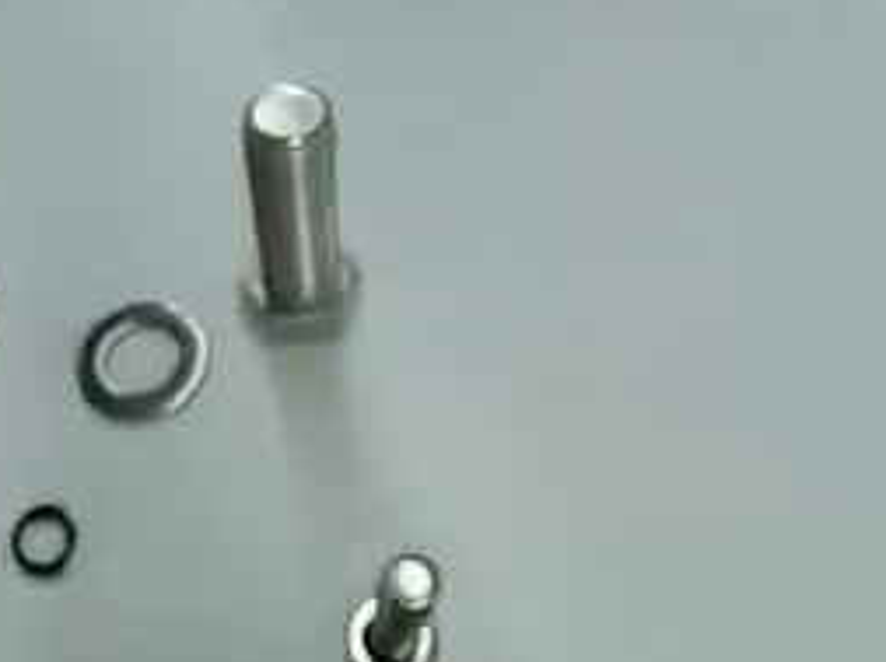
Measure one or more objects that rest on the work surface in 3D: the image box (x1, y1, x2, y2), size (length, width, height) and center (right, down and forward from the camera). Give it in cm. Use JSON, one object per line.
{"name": "large silver bolt", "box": [242, 84, 357, 336], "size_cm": [2.6, 2.0, 6.8], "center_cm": [-3.4, -2.4, 17.1]}

